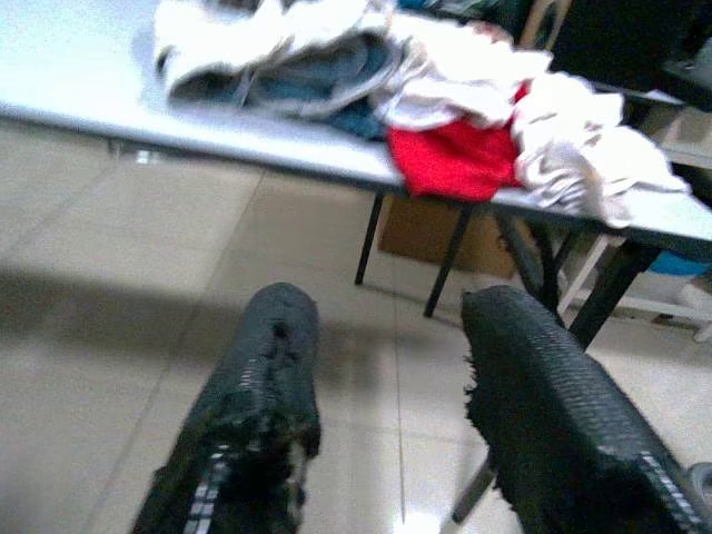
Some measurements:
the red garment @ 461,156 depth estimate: 469 mm
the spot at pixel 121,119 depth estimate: 410 mm
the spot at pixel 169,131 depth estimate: 406 mm
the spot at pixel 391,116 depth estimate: 479 mm
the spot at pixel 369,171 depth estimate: 415 mm
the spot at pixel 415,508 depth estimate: 860 mm
